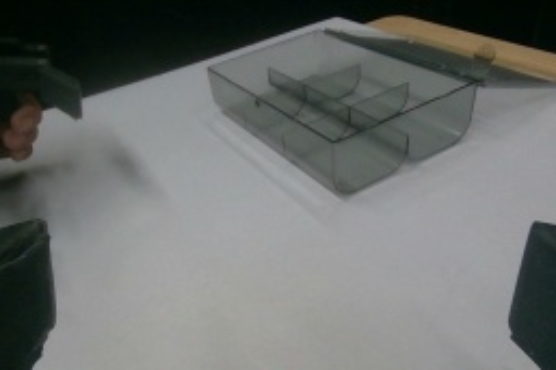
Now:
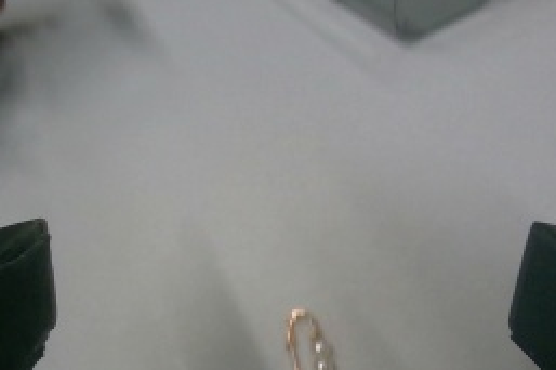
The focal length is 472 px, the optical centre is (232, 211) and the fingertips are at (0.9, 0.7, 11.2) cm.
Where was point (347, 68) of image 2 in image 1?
[301, 213]
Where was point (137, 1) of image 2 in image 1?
[140, 154]
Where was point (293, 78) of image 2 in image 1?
[261, 219]
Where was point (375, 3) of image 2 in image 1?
[319, 167]
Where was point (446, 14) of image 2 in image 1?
[370, 177]
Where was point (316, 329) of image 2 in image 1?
out of view
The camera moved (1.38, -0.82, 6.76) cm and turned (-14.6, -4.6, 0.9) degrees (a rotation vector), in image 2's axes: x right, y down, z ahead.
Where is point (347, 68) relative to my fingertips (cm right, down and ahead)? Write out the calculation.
In image 1: (301, 213)
Lens distortion: small
Corrected for the turn = (301, 213) rotated by (14.6, 4.6, -0.9) degrees = (342, 88)
Disparity in y = 88 - 68 = 20 px
Pixels from centre = 88 - 211 = -123 px
Depth = (focal length · move down - pixels from centre · move ahead) / disparity = (472 · (-0.82) - (-123) · 6.76) / 20 = (-387.04 - (-831.48)) / 20 = 444.44 / 20 = 22.2 cm
Right of the camera = (x - centre x) · depth / focal length = (347 - 232) · 22.2 / 472 = 5.4 cm
Down from the camera = (y - centre y) · depth / focal length = (68 - 211) · 22.2 / 472 = -6.7 cm
From the fingertips = (right, down, depth) - fingertips = (5.4, -6.7, 22.2) - (0.9, 0.7, 11.2) = (4.5, -7.4, 11.0) cm
Between the fingers? no
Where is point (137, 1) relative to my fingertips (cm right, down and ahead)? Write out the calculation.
In image 1: (140, 154)
Lens distortion: small
Corrected for the turn = (140, 154) rotated by (14.6, 4.6, -0.9) degrees = (172, 28)
Disparity in x = 172 - 137 = 35 px
Pixels from centre = 172 - 232 = -60 px
Depth = (focal length · move right - pixels from centre · move ahead) / disparity = (472 · 1.38 - (-60) · 6.76) / 35 = (651.36 - (-405.6)) / 35 = 1056.96 / 35 = 30.2 cm
Right of the camera ≈ -6.2 cm
Down from the camera ≈ -13.6 cm
From the fingertips = (right, down, depth) - fingertips = (-6.2, -13.6, 30.2) - (0.9, 0.7, 11.2) = (-7.1, -14.3, 19.0) cm
Between the fingers? no
